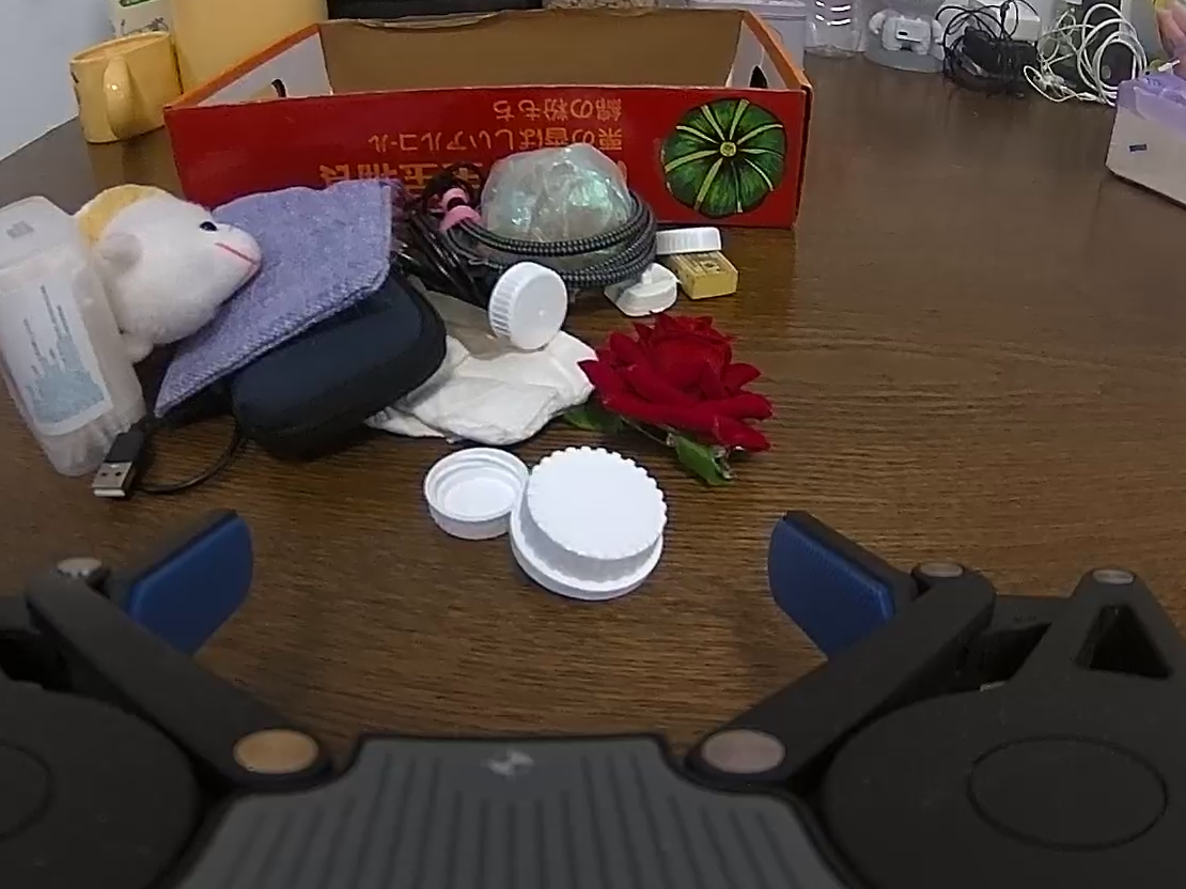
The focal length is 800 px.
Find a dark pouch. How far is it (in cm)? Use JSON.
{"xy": [307, 396], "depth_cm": 23.8}
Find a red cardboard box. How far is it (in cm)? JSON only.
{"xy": [699, 102], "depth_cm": 34.6}
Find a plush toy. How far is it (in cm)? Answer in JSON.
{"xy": [170, 266], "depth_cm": 26.2}
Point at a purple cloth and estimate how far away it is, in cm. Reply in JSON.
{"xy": [325, 242], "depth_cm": 28.7}
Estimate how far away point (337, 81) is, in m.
0.598
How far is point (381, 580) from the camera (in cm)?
21.0
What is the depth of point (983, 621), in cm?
7.6
